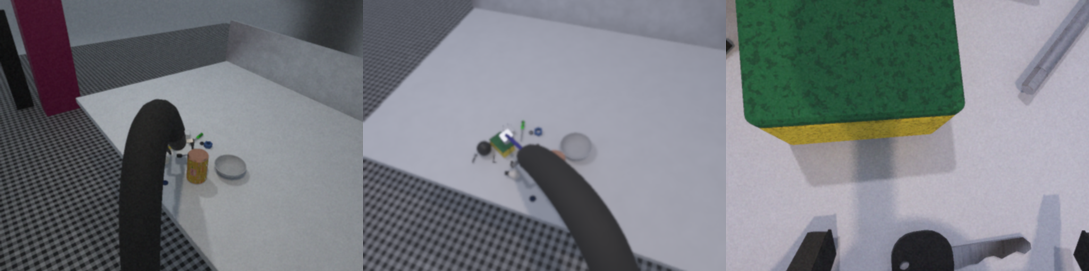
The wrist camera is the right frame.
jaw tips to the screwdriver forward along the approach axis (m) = 0.06
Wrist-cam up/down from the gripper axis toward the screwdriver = up
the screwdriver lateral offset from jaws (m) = right by 0.05
